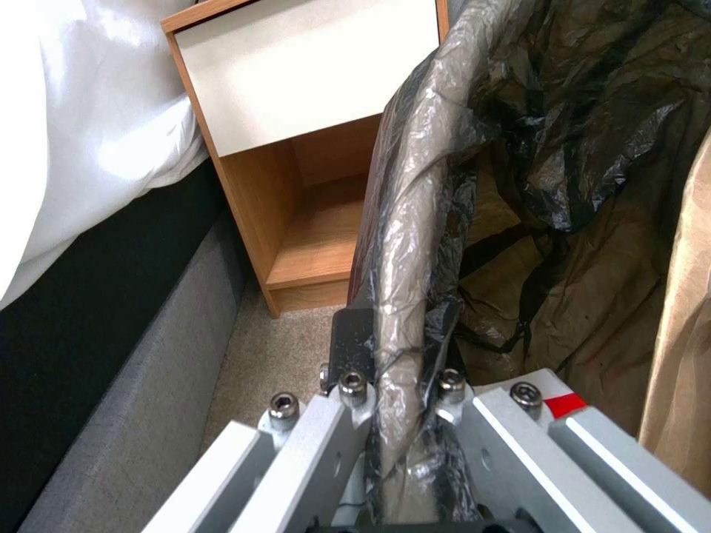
> Distance of the spot at pixel (20, 100) relative to the spot at pixel (134, 460)?
Options: 0.671m | 2.907m | 1.396m | 0.322m
0.322m
> Which one is closer up, the spot at pixel (50, 226) or the spot at pixel (134, 460)?
Options: the spot at pixel (134, 460) | the spot at pixel (50, 226)
the spot at pixel (50, 226)
> closer to camera: the spot at pixel (361, 141) or the spot at pixel (137, 199)?
Options: the spot at pixel (137, 199) | the spot at pixel (361, 141)
the spot at pixel (137, 199)
> how far away is the spot at pixel (268, 49) from the camera in this shot
Options: 0.296m | 0.176m | 0.837m | 0.498m
0.498m
